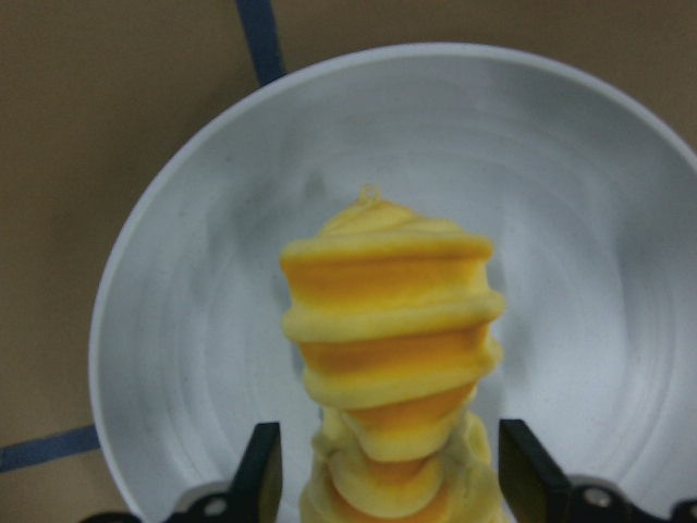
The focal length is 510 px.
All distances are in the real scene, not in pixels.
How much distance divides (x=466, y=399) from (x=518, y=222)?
63 millimetres

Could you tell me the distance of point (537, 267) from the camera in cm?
17.1

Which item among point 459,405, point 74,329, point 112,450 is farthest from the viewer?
point 74,329

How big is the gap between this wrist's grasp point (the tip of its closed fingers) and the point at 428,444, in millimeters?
30

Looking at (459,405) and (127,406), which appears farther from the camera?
(127,406)

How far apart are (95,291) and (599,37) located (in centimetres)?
18.2

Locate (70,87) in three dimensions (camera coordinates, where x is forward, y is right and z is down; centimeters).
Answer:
(15.5, -8.6, -5.4)

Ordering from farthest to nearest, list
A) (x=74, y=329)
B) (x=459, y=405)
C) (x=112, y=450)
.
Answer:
1. (x=74, y=329)
2. (x=112, y=450)
3. (x=459, y=405)

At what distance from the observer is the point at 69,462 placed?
0.621 feet

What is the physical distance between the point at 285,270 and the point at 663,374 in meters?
0.135

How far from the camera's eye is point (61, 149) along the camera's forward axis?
0.525ft

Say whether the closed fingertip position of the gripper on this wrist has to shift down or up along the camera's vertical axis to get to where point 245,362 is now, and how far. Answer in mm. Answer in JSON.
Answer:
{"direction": "up", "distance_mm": 22}

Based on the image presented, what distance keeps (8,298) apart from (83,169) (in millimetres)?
54

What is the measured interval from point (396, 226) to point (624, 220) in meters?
0.082

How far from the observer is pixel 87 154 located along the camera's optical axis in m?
0.161

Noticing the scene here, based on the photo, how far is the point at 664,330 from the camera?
6.65 inches

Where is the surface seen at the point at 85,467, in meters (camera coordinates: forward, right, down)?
(0.190, -0.100, 0.078)

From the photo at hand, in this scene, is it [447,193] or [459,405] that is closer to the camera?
[459,405]

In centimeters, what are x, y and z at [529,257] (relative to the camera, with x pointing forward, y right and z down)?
(17.0, 6.0, -0.1)

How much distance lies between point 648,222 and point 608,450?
8.7cm

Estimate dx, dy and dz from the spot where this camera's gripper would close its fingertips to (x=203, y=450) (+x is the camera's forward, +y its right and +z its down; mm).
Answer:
(16, -63, 8)

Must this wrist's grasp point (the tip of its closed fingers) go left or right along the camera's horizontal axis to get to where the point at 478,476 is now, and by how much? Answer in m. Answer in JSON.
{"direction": "right", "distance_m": 0.025}

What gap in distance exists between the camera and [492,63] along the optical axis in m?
0.131

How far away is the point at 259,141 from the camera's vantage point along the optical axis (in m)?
0.144

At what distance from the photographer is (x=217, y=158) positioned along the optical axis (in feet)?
0.465

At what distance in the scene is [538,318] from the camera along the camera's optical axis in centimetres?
17.5
